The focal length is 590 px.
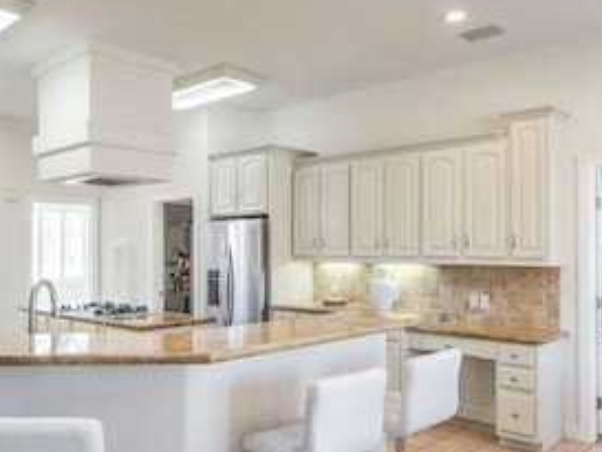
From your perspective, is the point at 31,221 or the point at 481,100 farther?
the point at 31,221

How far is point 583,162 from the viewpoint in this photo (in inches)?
176

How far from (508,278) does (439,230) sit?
0.71 m

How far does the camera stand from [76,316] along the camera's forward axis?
544 centimetres

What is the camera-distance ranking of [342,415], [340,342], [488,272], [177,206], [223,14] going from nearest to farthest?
[342,415] < [340,342] < [223,14] < [488,272] < [177,206]

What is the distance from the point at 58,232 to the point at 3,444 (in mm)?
6415

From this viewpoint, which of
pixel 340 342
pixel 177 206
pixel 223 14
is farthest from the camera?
pixel 177 206

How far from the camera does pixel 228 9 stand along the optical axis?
13.1ft

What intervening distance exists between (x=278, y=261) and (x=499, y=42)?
2789mm

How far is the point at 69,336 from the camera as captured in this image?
259cm

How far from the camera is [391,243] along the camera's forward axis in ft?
17.3

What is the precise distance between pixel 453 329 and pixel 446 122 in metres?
1.87

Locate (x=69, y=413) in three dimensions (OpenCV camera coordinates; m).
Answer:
(-0.89, 0.73, 2.26)

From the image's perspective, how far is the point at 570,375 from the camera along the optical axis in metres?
4.46

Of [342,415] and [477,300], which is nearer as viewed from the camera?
[342,415]

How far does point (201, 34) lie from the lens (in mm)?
4376

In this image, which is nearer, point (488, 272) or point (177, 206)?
point (488, 272)

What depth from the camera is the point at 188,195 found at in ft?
22.0

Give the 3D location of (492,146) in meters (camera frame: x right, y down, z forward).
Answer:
(1.52, -0.61, 4.69)

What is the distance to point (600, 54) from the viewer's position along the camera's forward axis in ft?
14.6

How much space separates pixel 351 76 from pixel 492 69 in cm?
125

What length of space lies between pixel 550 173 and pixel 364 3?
183 cm

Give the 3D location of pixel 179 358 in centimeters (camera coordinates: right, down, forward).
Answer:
(-44, 49, 214)
